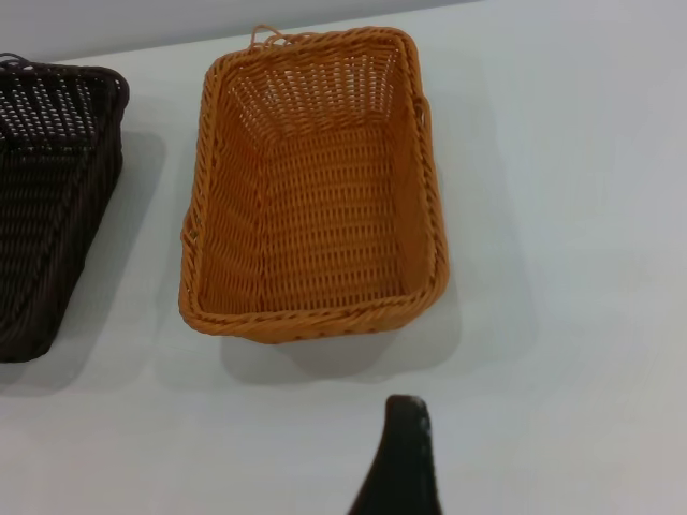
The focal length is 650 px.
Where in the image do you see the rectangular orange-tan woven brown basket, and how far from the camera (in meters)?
(312, 188), 0.618 meters

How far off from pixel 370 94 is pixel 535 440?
34.9 cm

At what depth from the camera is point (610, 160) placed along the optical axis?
0.586 m

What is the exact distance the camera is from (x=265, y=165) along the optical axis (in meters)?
0.643

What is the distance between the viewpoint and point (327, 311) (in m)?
0.441

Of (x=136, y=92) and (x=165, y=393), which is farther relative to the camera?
(x=136, y=92)

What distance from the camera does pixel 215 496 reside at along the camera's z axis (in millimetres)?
481

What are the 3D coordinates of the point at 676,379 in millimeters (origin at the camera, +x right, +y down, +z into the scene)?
(242, 83, 471)

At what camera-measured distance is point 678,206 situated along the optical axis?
0.548 m

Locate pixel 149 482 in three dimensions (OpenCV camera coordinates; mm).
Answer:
(-141, 165, 495)

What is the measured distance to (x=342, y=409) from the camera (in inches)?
19.69

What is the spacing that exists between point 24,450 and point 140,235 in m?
0.213

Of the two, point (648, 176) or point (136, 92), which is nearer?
point (648, 176)

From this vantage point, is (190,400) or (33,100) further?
(33,100)

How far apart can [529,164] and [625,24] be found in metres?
0.212

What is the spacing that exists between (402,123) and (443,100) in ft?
0.334

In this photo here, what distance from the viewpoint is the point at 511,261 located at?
0.546 meters

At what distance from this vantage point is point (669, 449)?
446 millimetres
